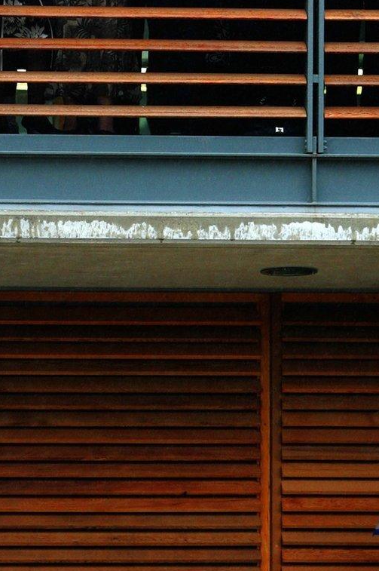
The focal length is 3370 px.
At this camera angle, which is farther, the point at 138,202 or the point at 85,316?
the point at 85,316

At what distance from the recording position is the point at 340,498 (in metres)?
20.7

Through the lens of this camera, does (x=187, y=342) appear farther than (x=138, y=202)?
Yes

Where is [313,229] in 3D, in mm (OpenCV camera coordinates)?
(638, -288, 17411)

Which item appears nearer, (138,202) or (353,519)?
(138,202)

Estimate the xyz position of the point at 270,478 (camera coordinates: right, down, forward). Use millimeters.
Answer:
(501, 1187, 20732)

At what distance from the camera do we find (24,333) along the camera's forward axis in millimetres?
20572

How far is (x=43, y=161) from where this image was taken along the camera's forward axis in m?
17.5

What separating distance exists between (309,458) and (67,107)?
4.07m

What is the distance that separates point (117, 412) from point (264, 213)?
3506 mm

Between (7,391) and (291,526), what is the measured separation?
6.28 ft

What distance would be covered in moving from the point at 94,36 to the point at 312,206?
170 cm

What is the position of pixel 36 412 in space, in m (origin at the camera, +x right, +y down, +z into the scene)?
(-0.93, 0.78, 20.51)

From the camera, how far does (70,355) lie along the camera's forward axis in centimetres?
2056

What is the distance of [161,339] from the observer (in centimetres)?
2072

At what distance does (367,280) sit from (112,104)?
2.36 meters

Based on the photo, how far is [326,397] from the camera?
2086 cm

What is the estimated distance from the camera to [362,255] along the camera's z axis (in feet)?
59.8

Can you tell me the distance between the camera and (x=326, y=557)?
2051cm

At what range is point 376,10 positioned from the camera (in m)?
18.3

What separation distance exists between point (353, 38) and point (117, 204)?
121 inches
